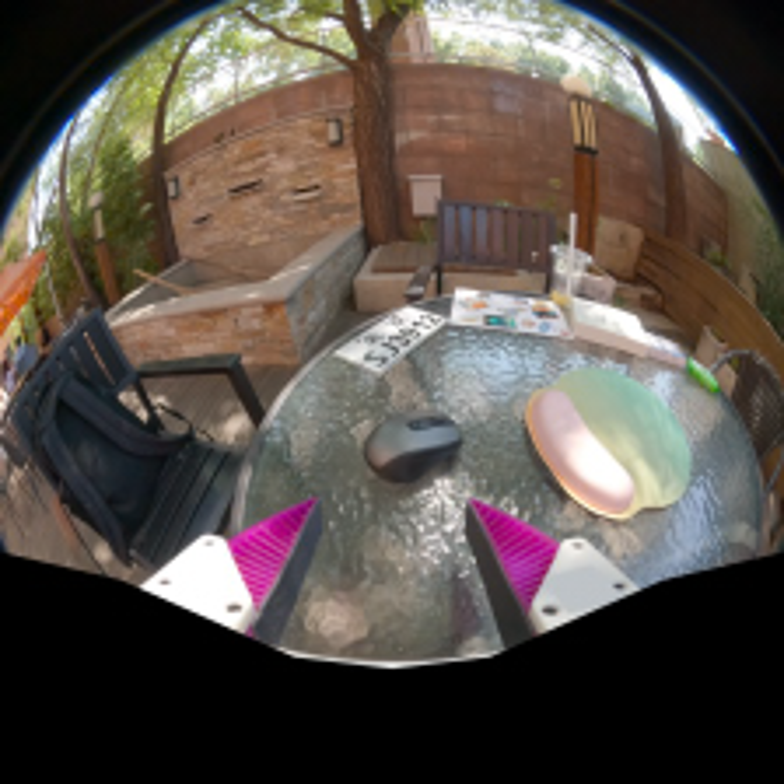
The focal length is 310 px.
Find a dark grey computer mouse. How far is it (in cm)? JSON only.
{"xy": [414, 446], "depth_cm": 25.5}
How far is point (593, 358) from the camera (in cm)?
38.9
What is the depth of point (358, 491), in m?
0.255
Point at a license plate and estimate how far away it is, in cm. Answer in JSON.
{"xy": [386, 337], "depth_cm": 44.8}
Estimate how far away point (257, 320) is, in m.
1.538
